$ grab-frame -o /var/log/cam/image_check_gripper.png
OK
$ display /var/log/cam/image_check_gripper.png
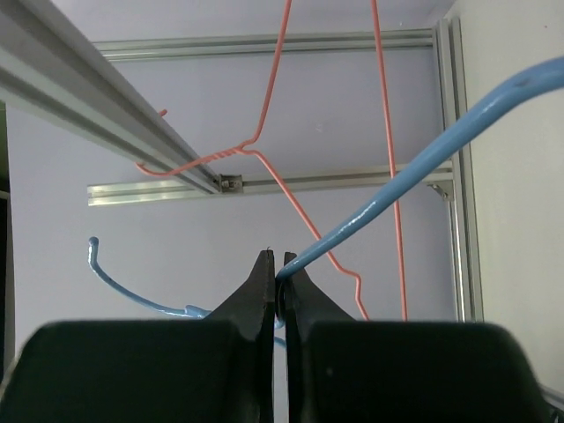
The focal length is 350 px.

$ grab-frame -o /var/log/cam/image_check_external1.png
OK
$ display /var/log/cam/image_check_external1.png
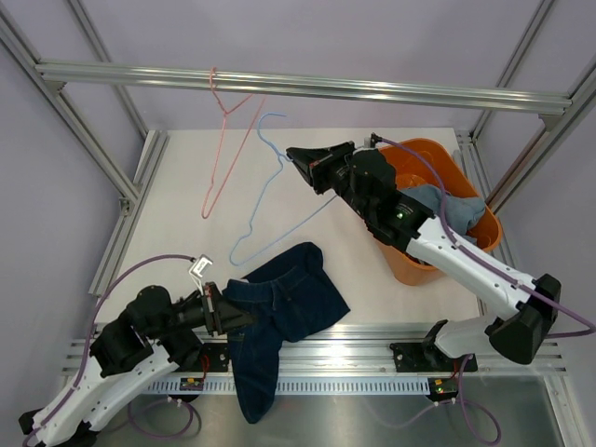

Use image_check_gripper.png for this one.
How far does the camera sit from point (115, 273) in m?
roughly 0.696 metres
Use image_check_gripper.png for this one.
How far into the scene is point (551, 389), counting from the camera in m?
roughly 0.516 metres
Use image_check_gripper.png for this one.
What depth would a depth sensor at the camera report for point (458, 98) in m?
roughly 0.692 metres
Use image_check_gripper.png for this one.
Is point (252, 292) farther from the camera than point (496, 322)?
no
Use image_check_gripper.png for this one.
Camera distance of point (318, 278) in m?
roughly 0.703 metres
